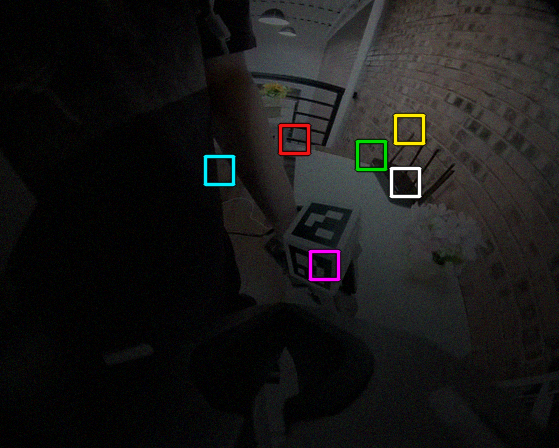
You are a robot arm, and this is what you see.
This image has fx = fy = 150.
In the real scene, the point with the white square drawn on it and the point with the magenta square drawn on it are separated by 63.6 centimetres, point to point.
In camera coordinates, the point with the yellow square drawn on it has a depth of 60.2 centimetres.
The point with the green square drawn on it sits 100.7 centimetres from the camera.
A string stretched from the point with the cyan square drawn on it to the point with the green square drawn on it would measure 154.9 centimetres.
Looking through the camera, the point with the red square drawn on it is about 196.0 centimetres away.
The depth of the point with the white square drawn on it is 50.0 centimetres.
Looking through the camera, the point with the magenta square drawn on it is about 13.5 centimetres away.
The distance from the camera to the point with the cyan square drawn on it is 166.3 centimetres.
